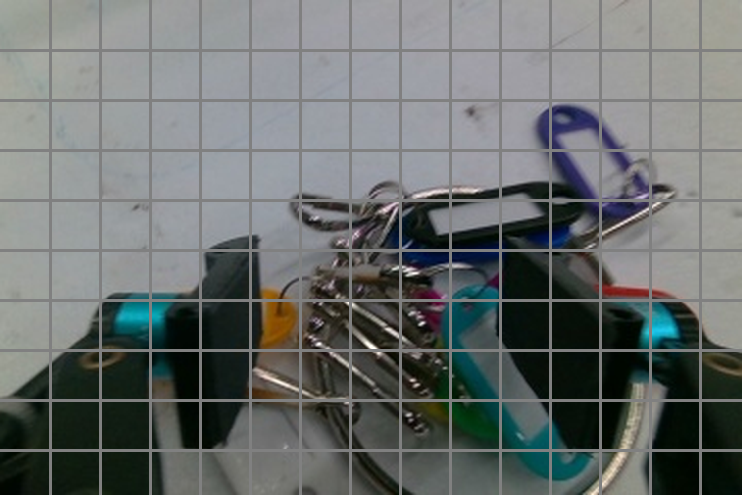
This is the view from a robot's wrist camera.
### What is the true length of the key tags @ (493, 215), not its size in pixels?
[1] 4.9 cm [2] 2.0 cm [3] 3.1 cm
[1] 4.9 cm

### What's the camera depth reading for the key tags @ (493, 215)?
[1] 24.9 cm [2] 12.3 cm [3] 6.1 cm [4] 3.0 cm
[2] 12.3 cm

